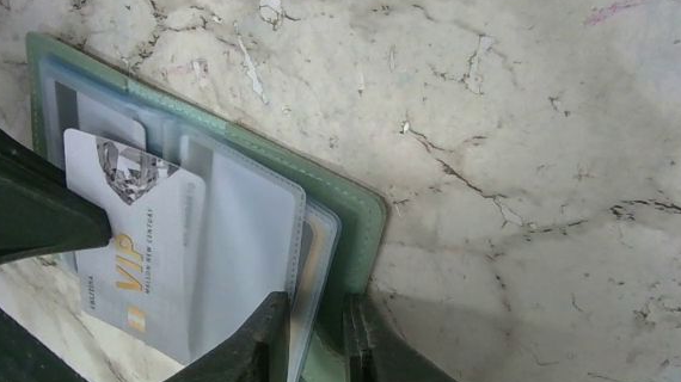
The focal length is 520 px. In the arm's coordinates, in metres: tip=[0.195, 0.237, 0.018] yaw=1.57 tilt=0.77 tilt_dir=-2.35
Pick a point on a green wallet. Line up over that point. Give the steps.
Green wallet: at (337, 192)
Where the gripper would land: (328, 296)
Error right in the image ≈ 0.002 m
Error up in the image ≈ 0.031 m
Image right, in the arm's axes = (cos(yaw), sin(yaw)) = (cos(1.57), sin(1.57)) = (0.001, 1.000)
Image up, in the arm's axes = (-sin(yaw), cos(yaw)) = (-1.000, 0.001)
Move = error right * image right + error up * image up = 0.002 * (0.001, 1.000) + 0.031 * (-1.000, 0.001) = (-0.031, 0.002) m
Goal = tip + move = (0.195, 0.237) + (-0.031, 0.002) = (0.164, 0.239) m
Length of the move = sqrt((-0.031)^2 + 0.002^2) = 0.031 m
Lined up before moving (within 0.02 m)? 0.031 >= 0.02, so no
